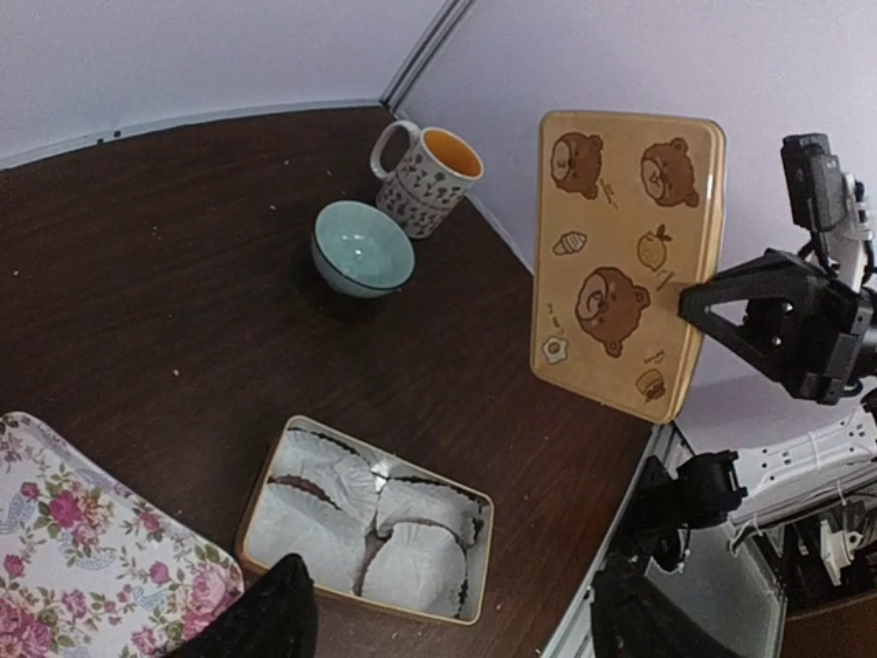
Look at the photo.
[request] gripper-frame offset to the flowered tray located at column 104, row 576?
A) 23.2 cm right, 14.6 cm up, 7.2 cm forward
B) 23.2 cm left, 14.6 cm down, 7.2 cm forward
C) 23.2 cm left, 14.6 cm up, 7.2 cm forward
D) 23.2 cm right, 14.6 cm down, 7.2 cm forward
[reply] B
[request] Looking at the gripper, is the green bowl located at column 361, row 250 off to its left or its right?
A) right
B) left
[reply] B
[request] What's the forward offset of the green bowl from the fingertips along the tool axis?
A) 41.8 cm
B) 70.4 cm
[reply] A
